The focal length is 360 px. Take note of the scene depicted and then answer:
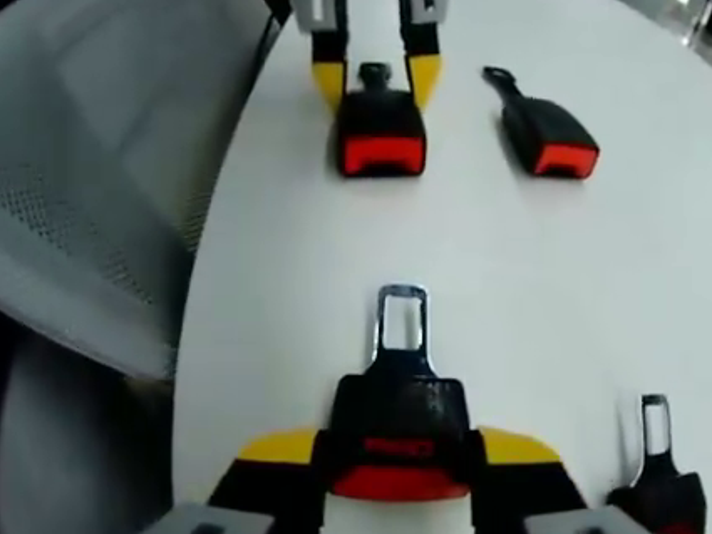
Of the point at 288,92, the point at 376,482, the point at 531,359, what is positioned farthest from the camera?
the point at 288,92

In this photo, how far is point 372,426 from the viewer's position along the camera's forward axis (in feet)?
0.37

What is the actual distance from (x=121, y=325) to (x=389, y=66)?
0.935 feet

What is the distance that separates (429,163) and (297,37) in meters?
0.27

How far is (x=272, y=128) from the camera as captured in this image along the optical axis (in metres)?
0.24

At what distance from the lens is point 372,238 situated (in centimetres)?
18.0

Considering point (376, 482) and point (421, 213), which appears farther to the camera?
point (421, 213)

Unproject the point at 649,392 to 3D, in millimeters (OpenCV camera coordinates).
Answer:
(145, 63, 123)

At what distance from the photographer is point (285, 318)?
15.7cm

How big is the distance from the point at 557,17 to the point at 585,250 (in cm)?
57.3

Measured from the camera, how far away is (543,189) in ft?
0.64

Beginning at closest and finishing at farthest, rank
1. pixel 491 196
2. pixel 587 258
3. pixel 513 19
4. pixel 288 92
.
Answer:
pixel 587 258, pixel 491 196, pixel 288 92, pixel 513 19

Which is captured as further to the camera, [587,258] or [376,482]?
[587,258]

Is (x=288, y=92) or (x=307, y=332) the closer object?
(x=307, y=332)

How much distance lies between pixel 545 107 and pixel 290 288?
0.21m

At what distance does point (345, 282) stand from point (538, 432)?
0.11 metres

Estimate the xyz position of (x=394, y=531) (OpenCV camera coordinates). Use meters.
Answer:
(0.013, 0.100, 0.106)

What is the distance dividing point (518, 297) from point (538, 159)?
0.304ft

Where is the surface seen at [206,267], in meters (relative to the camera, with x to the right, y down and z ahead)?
(-0.078, 0.000, 0.175)

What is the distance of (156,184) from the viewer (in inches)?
7.77

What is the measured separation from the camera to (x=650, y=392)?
0.12 m

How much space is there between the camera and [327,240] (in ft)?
0.59

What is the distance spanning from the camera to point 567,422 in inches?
4.84
